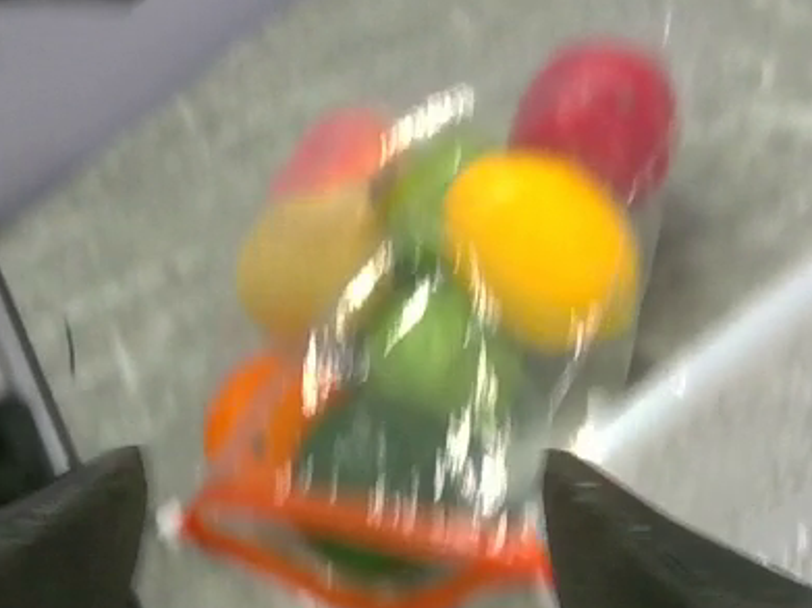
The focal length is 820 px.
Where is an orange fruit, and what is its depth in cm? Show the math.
Pixel: (540, 239)
Endpoints: (497, 151), (590, 337)
Apparent span = √((590 - 497)² + (337 - 151)²) = 208 px
True span ≈ 8.7 cm
Depth = focal length · true span / apparent span = 820 · 8.7 / 208 = 34.3 cm
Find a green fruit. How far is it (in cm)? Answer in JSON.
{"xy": [416, 187], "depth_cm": 36.9}
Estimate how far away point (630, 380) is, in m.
0.377
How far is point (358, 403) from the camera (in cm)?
33.2
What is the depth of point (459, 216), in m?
0.337
